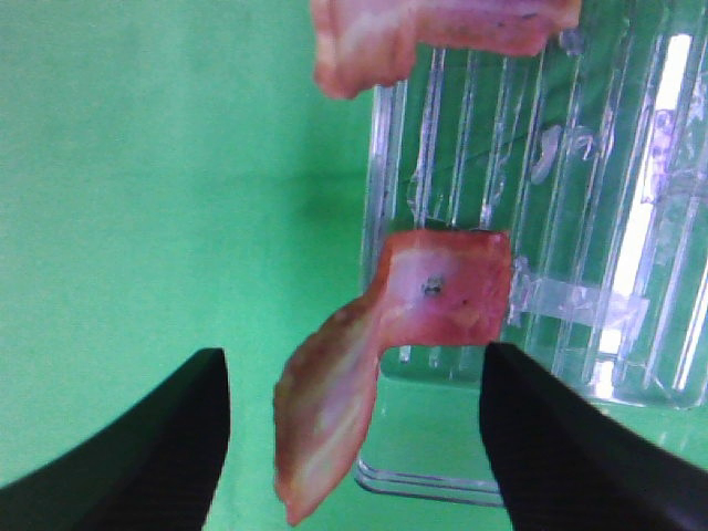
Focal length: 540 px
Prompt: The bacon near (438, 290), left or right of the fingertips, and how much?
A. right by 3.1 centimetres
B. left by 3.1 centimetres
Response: A.

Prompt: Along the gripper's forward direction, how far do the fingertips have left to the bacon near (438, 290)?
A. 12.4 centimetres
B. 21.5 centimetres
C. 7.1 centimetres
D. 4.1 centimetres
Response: C.

